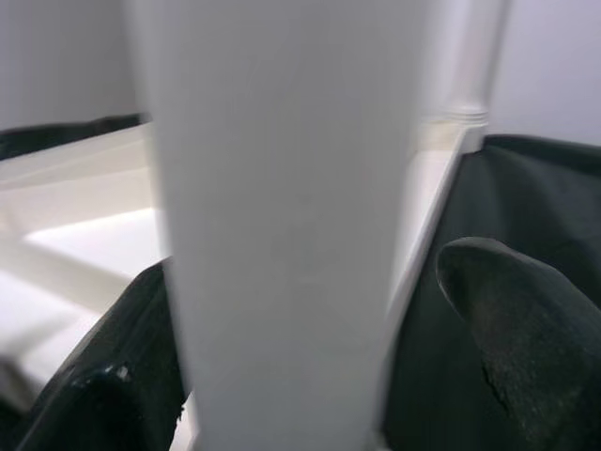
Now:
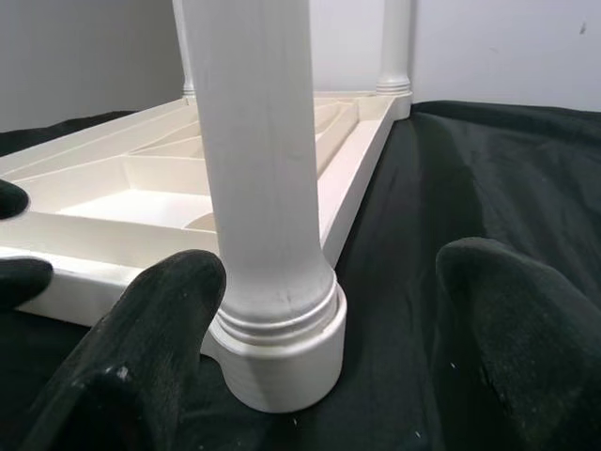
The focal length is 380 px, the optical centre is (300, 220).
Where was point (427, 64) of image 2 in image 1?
[511, 91]
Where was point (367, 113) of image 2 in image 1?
[429, 142]
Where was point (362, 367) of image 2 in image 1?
out of view
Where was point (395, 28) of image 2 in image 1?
[477, 47]
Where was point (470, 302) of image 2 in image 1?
on the gripper
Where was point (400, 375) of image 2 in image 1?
out of view
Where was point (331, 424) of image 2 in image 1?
out of view
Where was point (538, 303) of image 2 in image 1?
on the gripper
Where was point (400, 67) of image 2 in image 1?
[478, 92]
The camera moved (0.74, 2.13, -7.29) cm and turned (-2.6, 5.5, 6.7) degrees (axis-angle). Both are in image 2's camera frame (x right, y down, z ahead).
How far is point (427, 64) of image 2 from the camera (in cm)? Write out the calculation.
Match in image 1: (511, 91)
Lens distortion: small
Without the rotation = (511, 91) rotated by (2.6, -5.5, -6.7) degrees = (452, 57)
Disparity in x = 452 - 427 = 25 px
Pixels from centre = 452 - 300 = 152 px
Depth = (focal length * move right - pixels from centre * move ahead) / disparity = (380 * 0.74 - 152 * (-7.29)) / 25 = (281.2 - (-1108.08)) / 25 = 1389.28 / 25 = 55.6 cm
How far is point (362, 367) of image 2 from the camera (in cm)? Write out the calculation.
Match in image 1: out of view, so can't triangulate
Depth ~ 16.6 cm
